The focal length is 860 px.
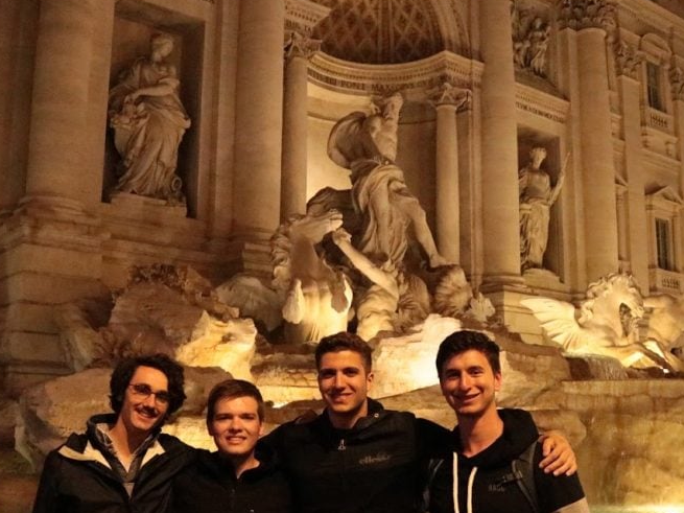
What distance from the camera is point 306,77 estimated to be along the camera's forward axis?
601 inches

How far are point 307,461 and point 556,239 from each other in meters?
17.3

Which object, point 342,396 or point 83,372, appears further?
point 83,372

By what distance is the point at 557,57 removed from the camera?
64.1ft

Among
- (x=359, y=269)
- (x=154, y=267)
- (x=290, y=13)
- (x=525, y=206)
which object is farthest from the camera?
(x=525, y=206)

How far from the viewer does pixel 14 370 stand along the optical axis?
9.82m

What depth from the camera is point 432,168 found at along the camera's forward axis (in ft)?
57.6

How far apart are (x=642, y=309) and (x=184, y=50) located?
819cm

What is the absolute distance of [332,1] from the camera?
57.4 feet

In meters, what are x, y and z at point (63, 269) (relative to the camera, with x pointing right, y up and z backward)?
(-3.40, -0.16, -10.64)

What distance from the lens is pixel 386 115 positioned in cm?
1446

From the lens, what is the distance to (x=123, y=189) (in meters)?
12.5

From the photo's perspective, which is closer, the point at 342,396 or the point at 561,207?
the point at 342,396

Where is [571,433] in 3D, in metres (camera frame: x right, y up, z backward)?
(2.11, -1.62, -7.79)

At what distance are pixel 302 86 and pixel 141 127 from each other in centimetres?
335

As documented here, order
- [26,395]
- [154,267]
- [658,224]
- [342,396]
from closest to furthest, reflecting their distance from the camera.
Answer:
1. [342,396]
2. [26,395]
3. [154,267]
4. [658,224]

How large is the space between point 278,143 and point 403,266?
109 inches

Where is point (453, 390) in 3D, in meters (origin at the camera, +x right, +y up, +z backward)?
(0.26, -0.31, -1.99)

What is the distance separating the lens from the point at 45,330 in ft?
33.6

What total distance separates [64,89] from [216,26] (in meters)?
3.23

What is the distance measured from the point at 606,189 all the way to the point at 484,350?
17.8m

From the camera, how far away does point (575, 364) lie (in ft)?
35.8

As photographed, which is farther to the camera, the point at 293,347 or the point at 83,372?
the point at 293,347
